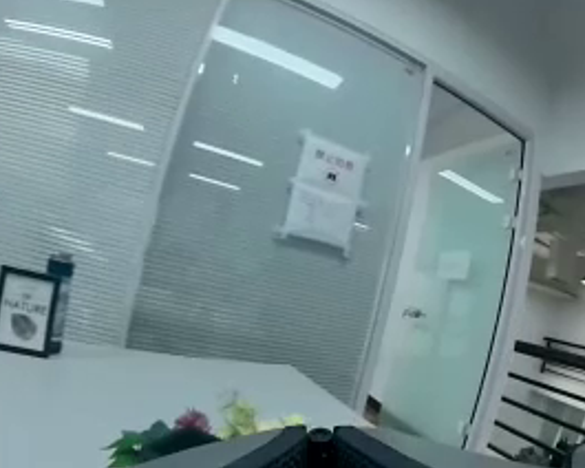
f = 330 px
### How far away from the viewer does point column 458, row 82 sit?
Depth: 1.74 m.

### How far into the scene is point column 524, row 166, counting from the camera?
1.94 m.

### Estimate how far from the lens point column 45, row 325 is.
Point column 45, row 325 sits about 0.70 m away.

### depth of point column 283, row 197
Approximately 1.41 m.

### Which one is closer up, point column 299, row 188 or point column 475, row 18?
I'd say point column 299, row 188.

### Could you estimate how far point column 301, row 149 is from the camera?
Its depth is about 1.45 m.

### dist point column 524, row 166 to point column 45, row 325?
Roughly 2.58 m in a straight line.

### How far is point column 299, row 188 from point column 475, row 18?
Straight line: 1.79 m.

